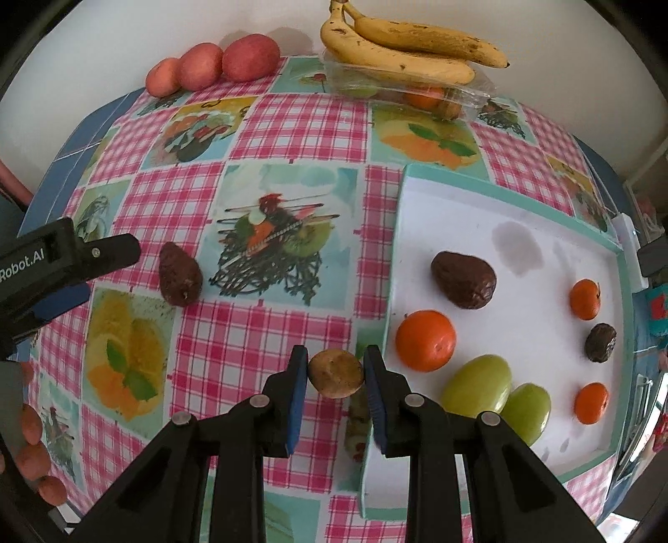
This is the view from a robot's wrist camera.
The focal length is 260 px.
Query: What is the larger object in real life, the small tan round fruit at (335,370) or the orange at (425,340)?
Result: the orange
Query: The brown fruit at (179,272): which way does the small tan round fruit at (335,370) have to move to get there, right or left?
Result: left
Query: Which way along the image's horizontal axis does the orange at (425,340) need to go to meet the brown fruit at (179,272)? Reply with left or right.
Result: left
